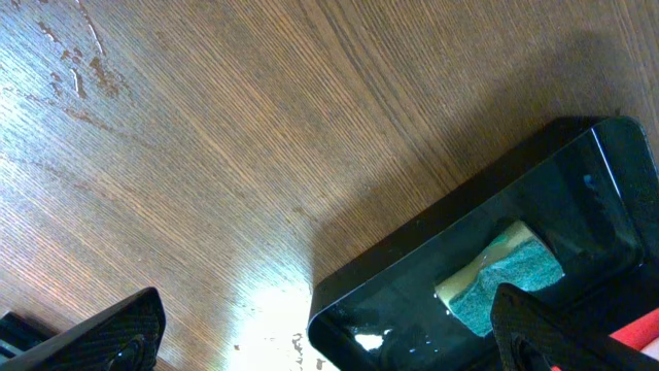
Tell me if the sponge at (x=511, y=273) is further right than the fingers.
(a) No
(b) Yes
b
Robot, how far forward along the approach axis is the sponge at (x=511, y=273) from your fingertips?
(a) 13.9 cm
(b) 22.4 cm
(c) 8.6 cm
a
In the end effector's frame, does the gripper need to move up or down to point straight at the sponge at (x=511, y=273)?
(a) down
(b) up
a
